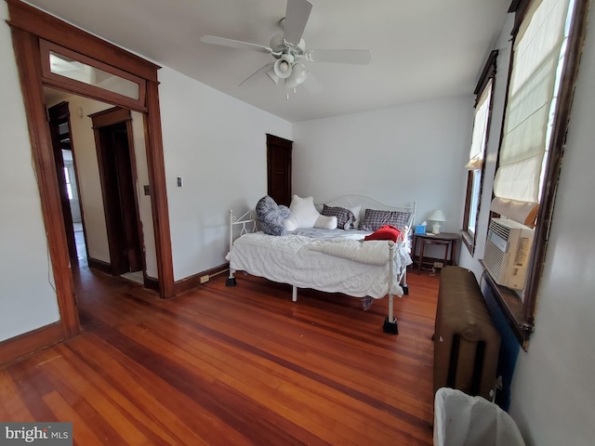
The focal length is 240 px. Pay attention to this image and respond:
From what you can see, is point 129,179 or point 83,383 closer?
point 83,383

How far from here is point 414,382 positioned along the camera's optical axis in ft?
5.00

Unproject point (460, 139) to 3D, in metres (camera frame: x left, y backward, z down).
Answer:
(-2.27, -3.28, -1.16)

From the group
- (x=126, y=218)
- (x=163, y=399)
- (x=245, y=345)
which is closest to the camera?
(x=163, y=399)

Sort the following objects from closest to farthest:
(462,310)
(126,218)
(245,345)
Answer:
(462,310)
(245,345)
(126,218)

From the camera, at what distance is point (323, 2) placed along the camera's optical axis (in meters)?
1.53

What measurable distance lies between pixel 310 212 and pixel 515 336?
2.79m

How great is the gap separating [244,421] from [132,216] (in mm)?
3080

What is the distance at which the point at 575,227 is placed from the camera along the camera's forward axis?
0.74 meters

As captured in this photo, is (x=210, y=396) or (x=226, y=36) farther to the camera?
(x=226, y=36)

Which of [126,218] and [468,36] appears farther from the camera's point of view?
[126,218]

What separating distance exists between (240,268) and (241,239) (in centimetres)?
35

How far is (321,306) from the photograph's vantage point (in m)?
2.49

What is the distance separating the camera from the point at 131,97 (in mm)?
2230

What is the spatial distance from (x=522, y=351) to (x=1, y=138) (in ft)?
10.4

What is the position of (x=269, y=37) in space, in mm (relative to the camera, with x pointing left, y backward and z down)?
(232, -1928, -1515)

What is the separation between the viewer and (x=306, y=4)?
1242mm

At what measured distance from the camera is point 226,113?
125 inches

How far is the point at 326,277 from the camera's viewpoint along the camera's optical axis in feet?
7.48

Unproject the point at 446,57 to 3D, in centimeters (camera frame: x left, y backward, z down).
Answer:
(-139, -221, -155)

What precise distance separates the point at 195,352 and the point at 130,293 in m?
1.53

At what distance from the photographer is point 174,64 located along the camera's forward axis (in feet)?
7.89

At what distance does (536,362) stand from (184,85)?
346 cm
